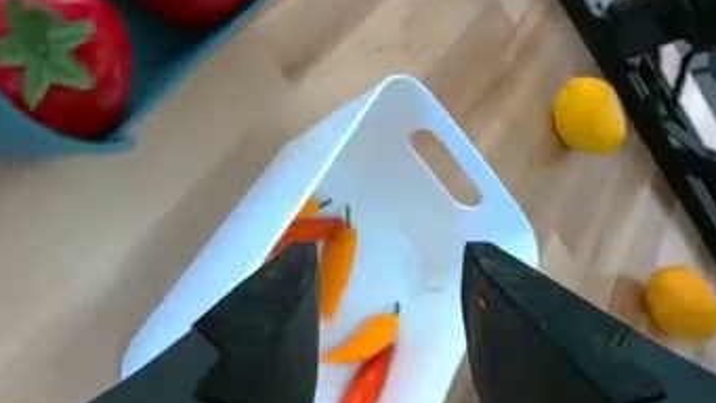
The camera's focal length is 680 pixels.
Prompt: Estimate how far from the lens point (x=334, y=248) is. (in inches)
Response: Maybe 14.7 inches.

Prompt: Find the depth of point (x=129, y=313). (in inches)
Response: Its depth is about 11.9 inches.

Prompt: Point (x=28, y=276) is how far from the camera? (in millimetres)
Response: It's 278 millimetres away.

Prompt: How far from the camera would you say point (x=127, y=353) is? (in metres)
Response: I'd estimate 0.299 metres.

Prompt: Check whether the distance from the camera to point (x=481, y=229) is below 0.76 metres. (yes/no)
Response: yes

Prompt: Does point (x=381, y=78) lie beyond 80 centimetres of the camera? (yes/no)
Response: no

